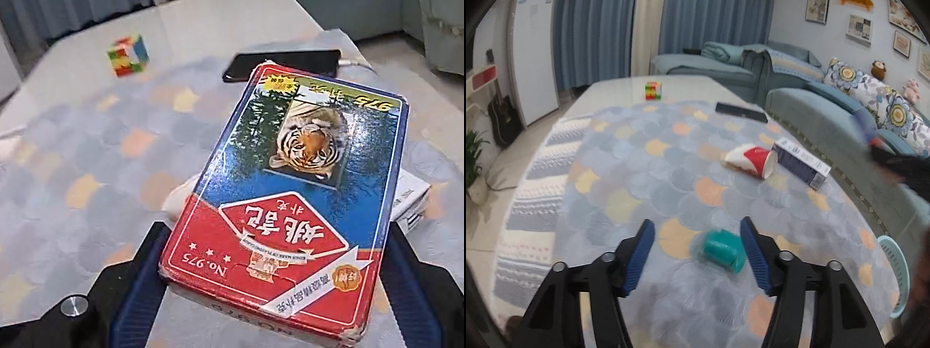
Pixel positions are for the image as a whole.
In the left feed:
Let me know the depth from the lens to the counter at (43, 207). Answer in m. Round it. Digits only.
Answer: 0.39
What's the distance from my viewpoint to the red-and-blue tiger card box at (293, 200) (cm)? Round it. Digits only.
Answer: 11
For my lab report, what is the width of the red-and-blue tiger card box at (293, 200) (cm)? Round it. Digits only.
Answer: 6
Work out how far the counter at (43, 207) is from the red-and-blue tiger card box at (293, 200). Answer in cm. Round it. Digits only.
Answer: 41
